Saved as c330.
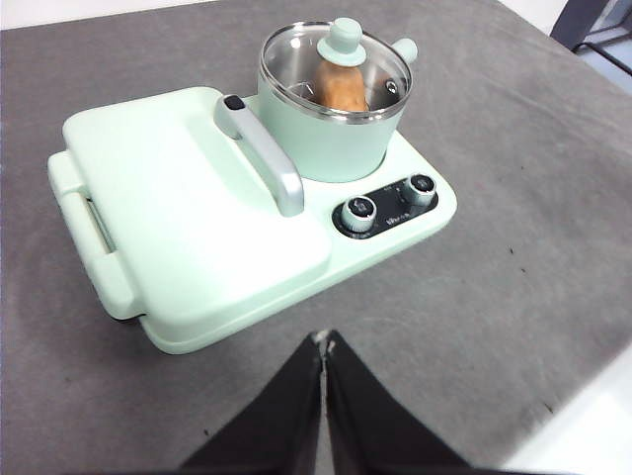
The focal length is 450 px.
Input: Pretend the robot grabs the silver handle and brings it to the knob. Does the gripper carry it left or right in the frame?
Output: right
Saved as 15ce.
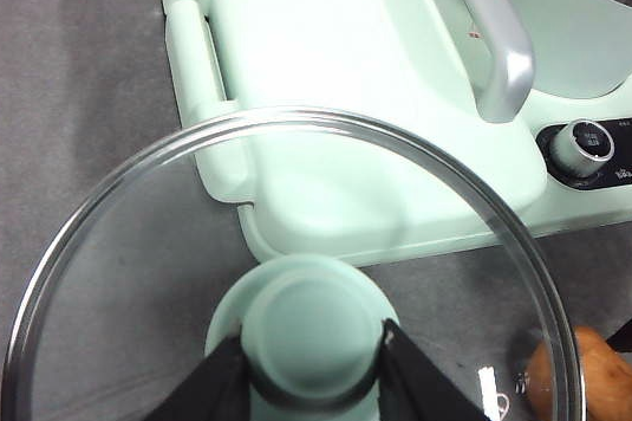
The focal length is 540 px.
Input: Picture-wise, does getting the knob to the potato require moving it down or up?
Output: down
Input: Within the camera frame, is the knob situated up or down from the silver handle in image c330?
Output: down
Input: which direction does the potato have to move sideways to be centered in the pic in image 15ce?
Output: left
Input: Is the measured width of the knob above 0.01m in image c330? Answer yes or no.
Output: yes
